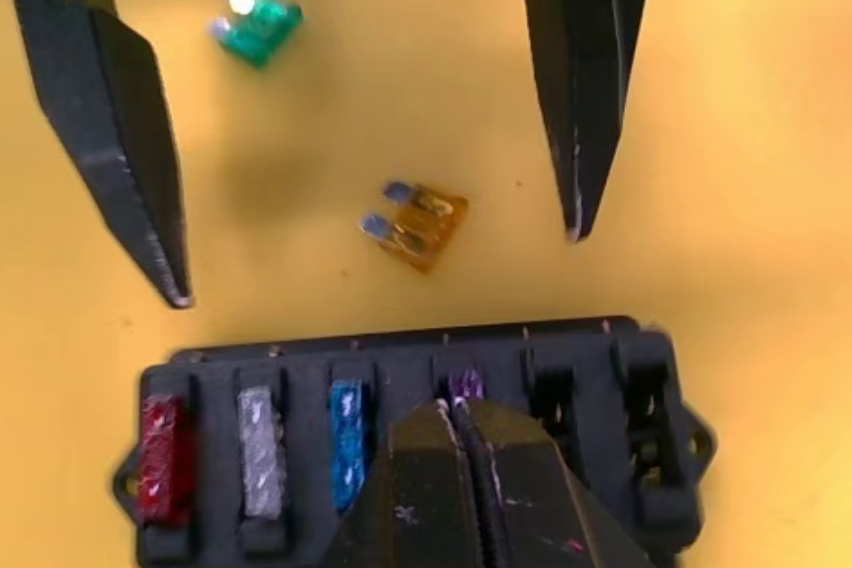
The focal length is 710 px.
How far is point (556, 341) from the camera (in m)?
0.118
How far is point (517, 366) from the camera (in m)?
0.119
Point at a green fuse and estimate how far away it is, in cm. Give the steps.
Pixel: (259, 29)
Edges: (231, 12), (285, 41)
Size in the image = √((285 − 231)² + (41 − 12)²) = 61 px
Actual size ≈ 1.5 cm
Distance = focal length × actual size / size in the image = 710 × 1.5 / 61 = 17.5 cm
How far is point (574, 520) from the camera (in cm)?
6.8
